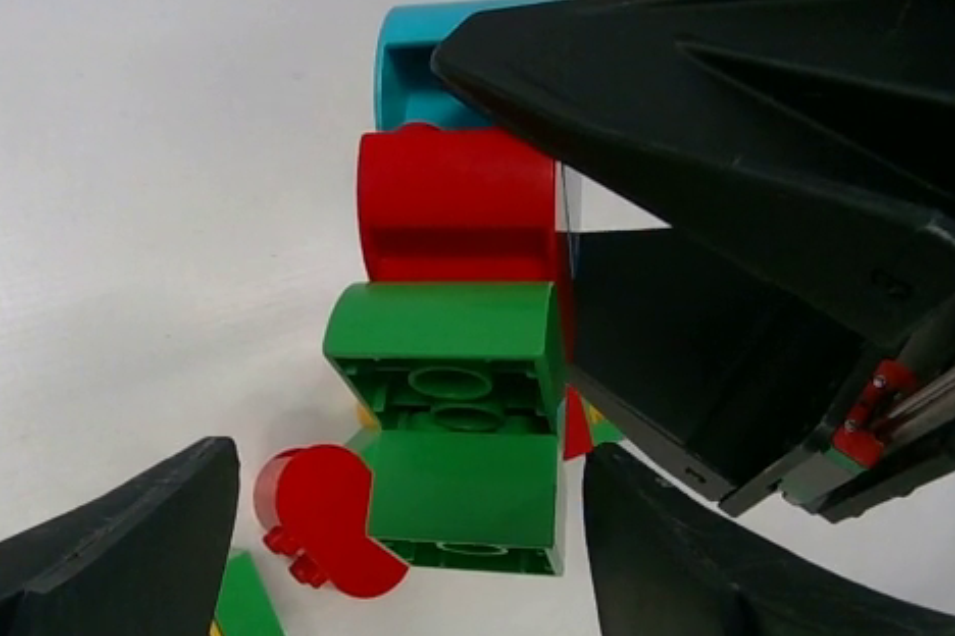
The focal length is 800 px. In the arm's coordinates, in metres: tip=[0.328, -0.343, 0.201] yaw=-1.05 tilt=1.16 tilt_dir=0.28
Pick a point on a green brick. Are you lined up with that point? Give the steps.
Green brick: pixel (435, 355)
Where the gripper would land if it went straight down: (405, 457)
Gap right in the image ~ -0.016 m (as if seen from straight overhead; perspective puts the point's pixel right of the landing spot)
Gap up in the image ~ 0.009 m
Image right, in the arm's axes = (cos(yaw), sin(yaw)) = (cos(-1.05), sin(-1.05)) = (0.498, -0.867)
Image up, in the arm's axes = (-sin(yaw), cos(yaw)) = (0.867, 0.498)
Move = gap right * image right + gap up * image up = -0.016 * (0.498, -0.867) + 0.009 * (0.867, 0.498) = (0.000, 0.018) m
New position = tip + move = (0.328, -0.343) + (0.000, 0.018) = (0.328, -0.325) m
Distance to move = sqrt(0.000**2 + 0.018**2) = 0.018 m
Lined up (within 0.02 m)? 0.018 < 0.02, so yes
